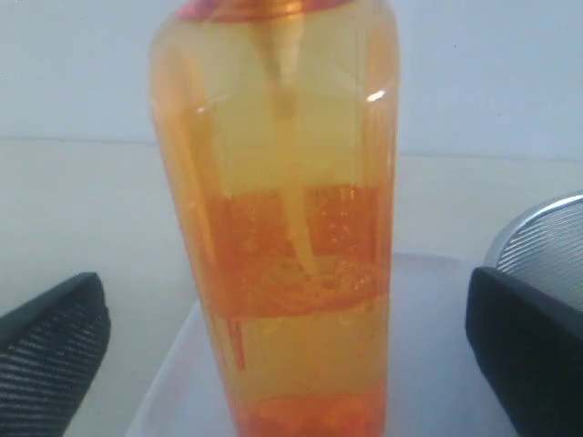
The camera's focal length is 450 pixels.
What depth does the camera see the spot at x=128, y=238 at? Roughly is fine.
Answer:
Roughly 0.40 metres.
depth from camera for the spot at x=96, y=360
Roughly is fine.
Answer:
0.11 metres or so.
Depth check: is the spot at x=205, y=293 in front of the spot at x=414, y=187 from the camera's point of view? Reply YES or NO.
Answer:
YES
